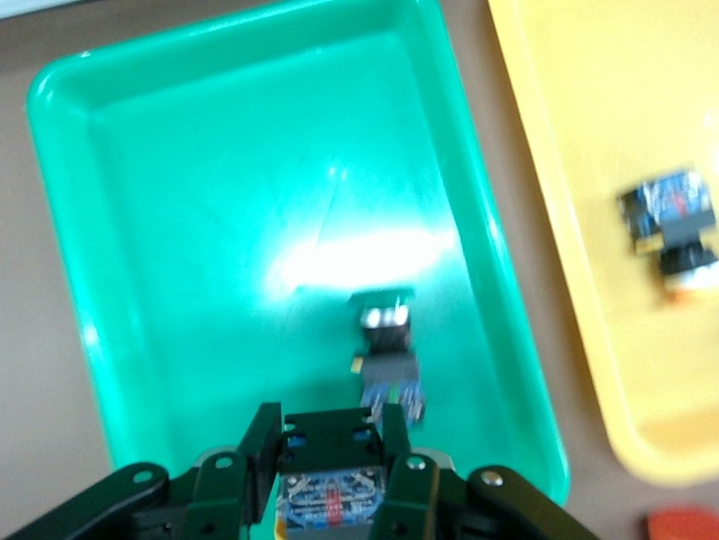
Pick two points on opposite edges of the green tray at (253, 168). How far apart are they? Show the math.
True size ≈ 25.2 cm
Edge pixels: (82, 336), (501, 232)
Size in the image = √((501 - 82)² + (336 - 232)²) = 432 px
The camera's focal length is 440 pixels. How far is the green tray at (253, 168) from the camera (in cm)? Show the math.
Distance = focal length · true size / size in the image = 440 · 25.2 / 432 = 25.7 cm
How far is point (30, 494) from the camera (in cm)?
26.9
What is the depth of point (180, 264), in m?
0.277
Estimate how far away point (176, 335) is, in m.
0.275
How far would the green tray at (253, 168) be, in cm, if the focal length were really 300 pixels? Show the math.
Distance = focal length · true size / size in the image = 300 · 25.2 / 432 = 17.5 cm
